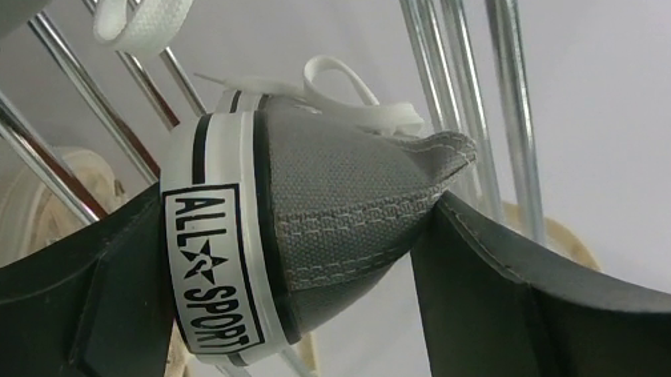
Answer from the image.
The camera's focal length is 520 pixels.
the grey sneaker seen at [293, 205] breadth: 2 in
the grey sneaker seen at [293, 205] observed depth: 5 in
